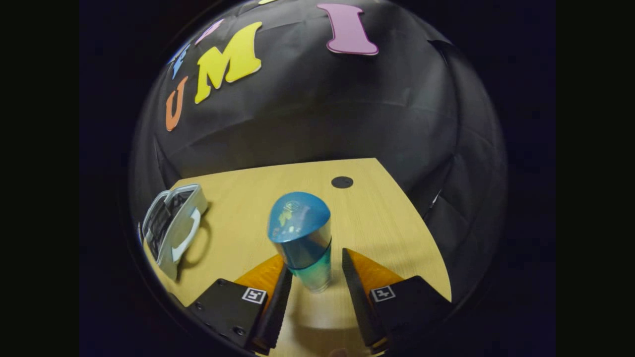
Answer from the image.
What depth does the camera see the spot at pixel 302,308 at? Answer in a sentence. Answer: The image puts the spot at pixel 302,308 at a depth of 6.4 inches.
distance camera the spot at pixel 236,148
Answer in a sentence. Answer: The camera is separated from the spot at pixel 236,148 by 22.8 inches.
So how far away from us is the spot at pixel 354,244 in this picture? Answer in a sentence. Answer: The distance from the camera to the spot at pixel 354,244 is 9.9 inches.
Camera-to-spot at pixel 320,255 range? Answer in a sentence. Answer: Seen from the camera, the spot at pixel 320,255 lies at a depth of 3.8 inches.
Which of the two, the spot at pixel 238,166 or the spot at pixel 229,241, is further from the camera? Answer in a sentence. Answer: Between the spot at pixel 229,241 and the spot at pixel 238,166, the one that lies farther from the camera is the spot at pixel 238,166.
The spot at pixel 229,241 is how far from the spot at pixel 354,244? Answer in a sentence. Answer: The spot at pixel 354,244 and the spot at pixel 229,241 sit about 9.4 inches from each other.
